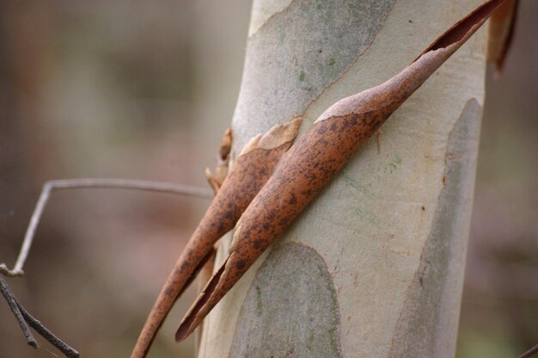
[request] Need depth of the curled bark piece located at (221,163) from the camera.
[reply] 39 cm, roughly.
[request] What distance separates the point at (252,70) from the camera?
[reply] It's about 37 cm away.
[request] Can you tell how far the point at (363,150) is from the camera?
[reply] The depth is 33 cm.
